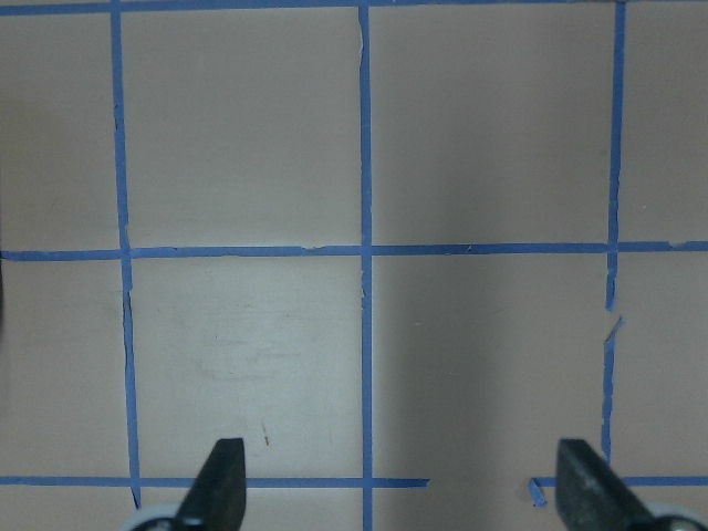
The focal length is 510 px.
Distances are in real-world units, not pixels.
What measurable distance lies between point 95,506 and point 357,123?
0.475 meters

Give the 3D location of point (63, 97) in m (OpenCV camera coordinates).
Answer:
(-0.288, -0.163, 0.497)

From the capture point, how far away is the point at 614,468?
0.518m

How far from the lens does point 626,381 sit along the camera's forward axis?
51.0 centimetres

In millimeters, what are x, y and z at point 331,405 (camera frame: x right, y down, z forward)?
(-28, 142, 517)

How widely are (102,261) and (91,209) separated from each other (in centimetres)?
5.2

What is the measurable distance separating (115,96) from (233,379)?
302mm

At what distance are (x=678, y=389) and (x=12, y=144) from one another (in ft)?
2.311

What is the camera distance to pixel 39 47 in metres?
0.494

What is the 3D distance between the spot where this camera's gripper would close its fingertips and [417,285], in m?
0.351

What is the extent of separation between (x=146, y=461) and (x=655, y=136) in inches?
23.64

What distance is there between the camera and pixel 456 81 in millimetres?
490

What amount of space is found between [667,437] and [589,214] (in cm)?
24.1

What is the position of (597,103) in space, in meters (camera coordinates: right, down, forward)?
(0.229, -0.154, 0.489)

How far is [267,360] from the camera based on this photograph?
20.26 inches

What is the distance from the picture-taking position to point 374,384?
514 mm

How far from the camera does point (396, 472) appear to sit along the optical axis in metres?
0.521

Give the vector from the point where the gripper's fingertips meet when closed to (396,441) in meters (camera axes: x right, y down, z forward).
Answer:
(0.026, 0.121, 0.358)

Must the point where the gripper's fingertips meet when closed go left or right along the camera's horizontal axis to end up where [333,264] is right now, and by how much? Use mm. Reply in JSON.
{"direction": "left", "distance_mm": 37}

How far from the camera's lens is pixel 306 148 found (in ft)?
1.633

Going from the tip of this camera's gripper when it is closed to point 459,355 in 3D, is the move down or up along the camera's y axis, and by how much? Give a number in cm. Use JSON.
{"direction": "down", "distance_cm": 3.2}

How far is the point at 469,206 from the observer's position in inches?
19.65
